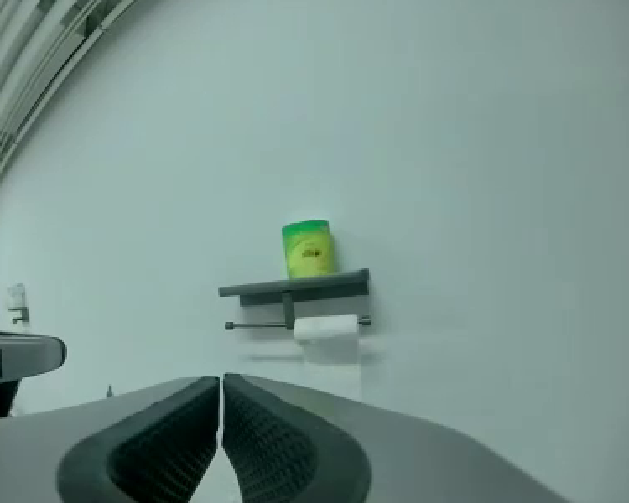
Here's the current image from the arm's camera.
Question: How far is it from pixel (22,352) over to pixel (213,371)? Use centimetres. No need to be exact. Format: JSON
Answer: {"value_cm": 55}

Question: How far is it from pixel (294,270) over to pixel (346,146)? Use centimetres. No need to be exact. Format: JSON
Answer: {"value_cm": 29}

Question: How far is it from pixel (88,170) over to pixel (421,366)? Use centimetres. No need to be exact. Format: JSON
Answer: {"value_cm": 133}

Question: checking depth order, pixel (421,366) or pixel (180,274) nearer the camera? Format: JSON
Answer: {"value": "pixel (421,366)"}

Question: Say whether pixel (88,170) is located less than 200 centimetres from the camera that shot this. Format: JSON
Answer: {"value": true}

